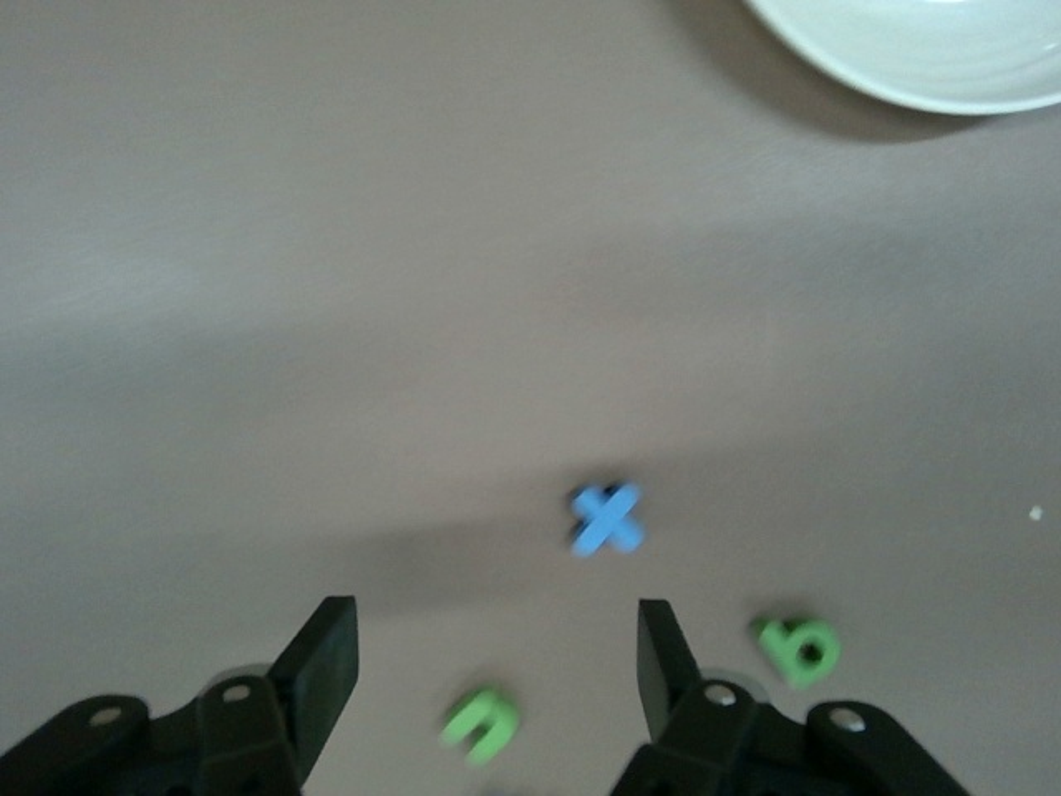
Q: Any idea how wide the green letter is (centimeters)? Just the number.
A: 2.5
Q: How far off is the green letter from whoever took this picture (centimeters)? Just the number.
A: 25.1
